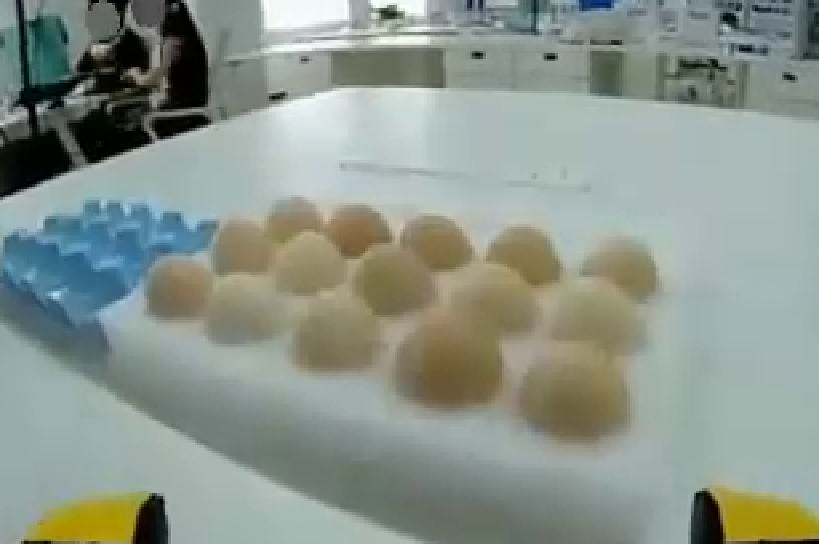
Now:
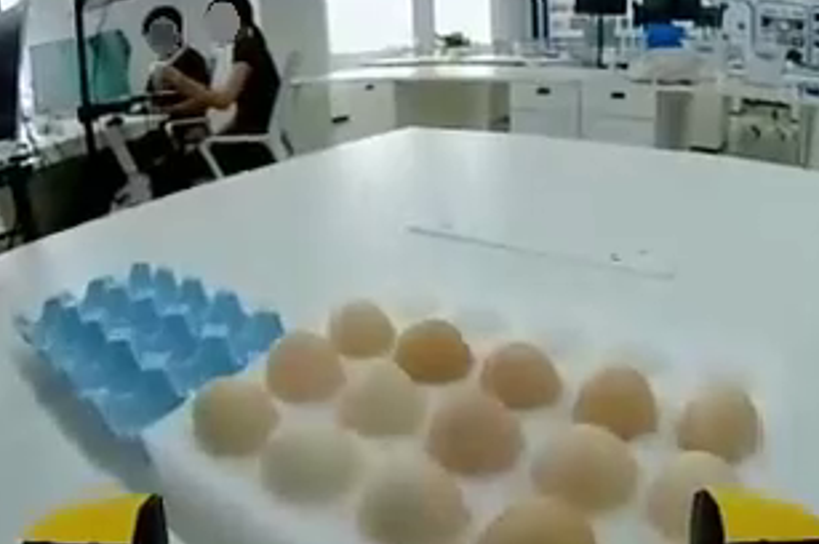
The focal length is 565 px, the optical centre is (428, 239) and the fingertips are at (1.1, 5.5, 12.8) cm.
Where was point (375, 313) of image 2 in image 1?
[308, 206]
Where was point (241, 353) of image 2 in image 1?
[187, 252]
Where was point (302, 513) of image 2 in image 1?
[240, 351]
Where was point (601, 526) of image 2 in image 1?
[508, 346]
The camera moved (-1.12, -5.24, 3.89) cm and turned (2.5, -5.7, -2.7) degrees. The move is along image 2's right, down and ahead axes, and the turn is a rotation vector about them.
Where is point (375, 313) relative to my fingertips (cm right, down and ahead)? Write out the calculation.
In image 1: (308, 206)
Lens distortion: small
Without the rotation = (308, 206) rotated by (-2.5, 5.7, 2.7) degrees = (367, 227)
Parallax in y = 227 − 313 = -86 px
Pixels from centre = 227 − 239 = -12 px
Depth = (focal length × move down − pixels from centre × move ahead) ÷ parallax = (565 × (-5.24) − (-12) × 3.89) ÷ (-86) = (-2960.6 − (-46.68)) ÷ (-86) = -2913.92 ÷ (-86) = 33.9 cm
Right of the camera = (x − centre x) × depth ÷ focal length = (375 − 428) × 33.9 ÷ 565 = -3.2 cm
Down from the camera = (y − centre y) × depth ÷ focal length = (313 − 239) × 33.9 ÷ 565 = 4.4 cm
Offset = (right, down, depth) − fingertips = (-3.2, 4.4, 33.9) − (1.1, 5.5, 12.8) = (-4.3, -1.1, 21.1) cm
Is that point where the fingertips would close? no
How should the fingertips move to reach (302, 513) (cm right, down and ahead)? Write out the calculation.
In image 1: (240, 351)
Lens distortion: too large to triangulate
Estimated depth ≈ 20.5 cm
Right of the camera ≈ -5.1 cm
Down from the camera ≈ 11.1 cm
Offset = (right, down, depth) − fingertips = (-5.1, 11.1, 20.5) − (1.1, 5.5, 12.8) = (-6.2, 5.6, 7.7) cm
Is that point where the fingertips would close? no
